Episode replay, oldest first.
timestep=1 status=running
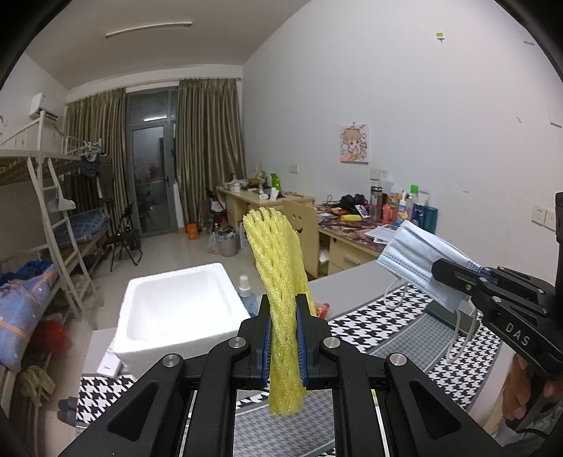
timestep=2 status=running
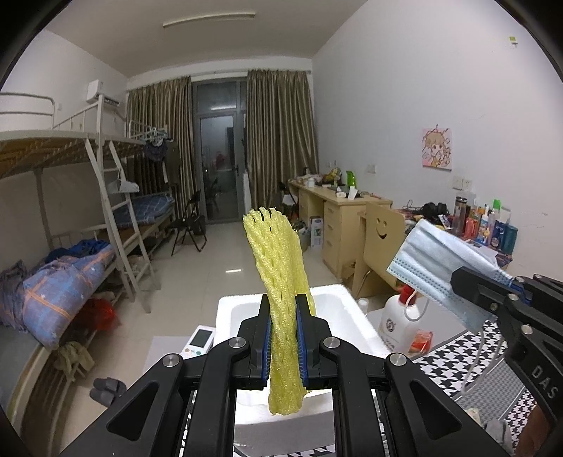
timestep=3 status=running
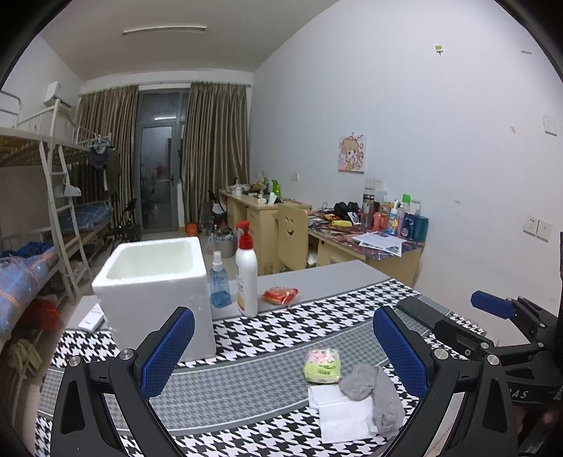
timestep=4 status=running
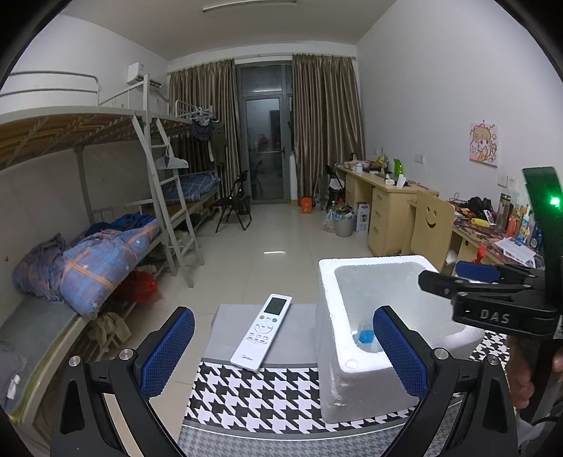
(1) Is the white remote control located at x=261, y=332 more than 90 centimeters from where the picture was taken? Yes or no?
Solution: no
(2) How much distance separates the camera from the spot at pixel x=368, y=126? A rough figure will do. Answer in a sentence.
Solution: The camera depth at the spot at pixel x=368, y=126 is 294 centimeters.
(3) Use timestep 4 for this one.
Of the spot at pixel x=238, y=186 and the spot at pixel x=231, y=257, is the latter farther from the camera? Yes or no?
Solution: no
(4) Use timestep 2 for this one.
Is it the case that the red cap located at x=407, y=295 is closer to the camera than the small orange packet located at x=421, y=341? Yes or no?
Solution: yes
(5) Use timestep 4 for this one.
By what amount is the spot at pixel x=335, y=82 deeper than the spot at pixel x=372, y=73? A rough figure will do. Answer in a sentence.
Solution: Relative to the camera, the spot at pixel x=335, y=82 is deeper than the spot at pixel x=372, y=73 by 53 centimeters.
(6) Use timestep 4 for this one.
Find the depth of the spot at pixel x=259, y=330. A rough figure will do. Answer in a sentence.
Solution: The camera depth at the spot at pixel x=259, y=330 is 37 centimeters.
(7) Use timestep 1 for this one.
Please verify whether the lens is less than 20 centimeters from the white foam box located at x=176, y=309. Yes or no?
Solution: no
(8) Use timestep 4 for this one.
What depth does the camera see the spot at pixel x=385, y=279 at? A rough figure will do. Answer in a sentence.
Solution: As far as I can tell, the spot at pixel x=385, y=279 is 29 centimeters from the camera.
